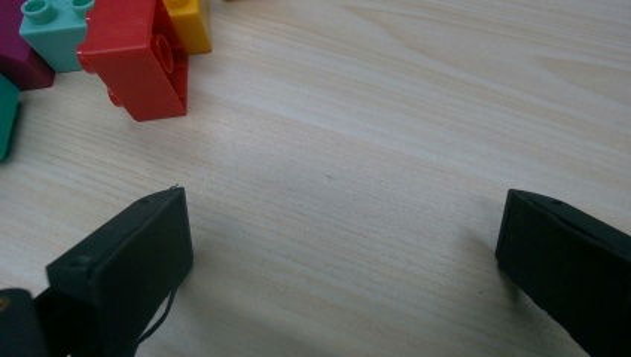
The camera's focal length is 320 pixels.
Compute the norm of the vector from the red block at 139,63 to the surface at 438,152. Approx. 102 mm
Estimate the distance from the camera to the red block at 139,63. Approx. 98 mm
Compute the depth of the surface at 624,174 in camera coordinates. Approx. 110 mm
